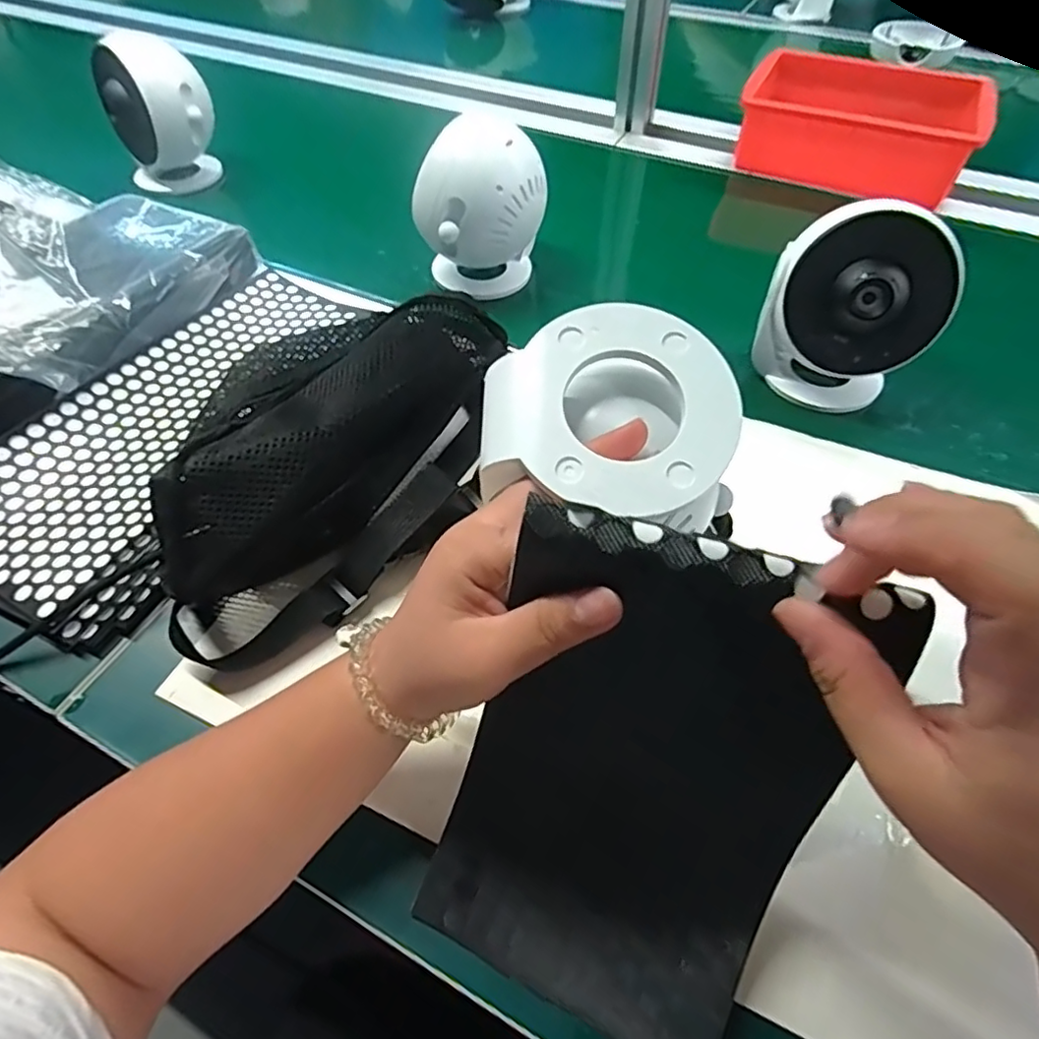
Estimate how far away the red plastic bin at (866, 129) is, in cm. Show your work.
Edges: (740, 96), (993, 134)
Real span ~ 28.6 cm
Apparent span = sqrt((993 - 740)**2 + (134 - 96)**2) = 256 px
Focal length ~ 610 px
Distance from the camera = focal length * real span / apparent span = 610 * 28.6 / 256 = 68.1 cm
